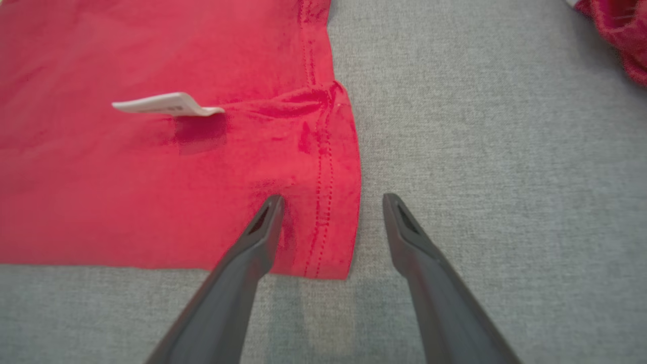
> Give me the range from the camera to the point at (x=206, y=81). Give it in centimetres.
14.4 centimetres
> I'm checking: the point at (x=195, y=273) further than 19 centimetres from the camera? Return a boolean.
False
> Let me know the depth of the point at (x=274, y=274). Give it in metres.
0.117 metres
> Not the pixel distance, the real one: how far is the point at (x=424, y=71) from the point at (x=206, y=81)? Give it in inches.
4.9 inches
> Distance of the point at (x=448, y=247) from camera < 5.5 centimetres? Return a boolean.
False
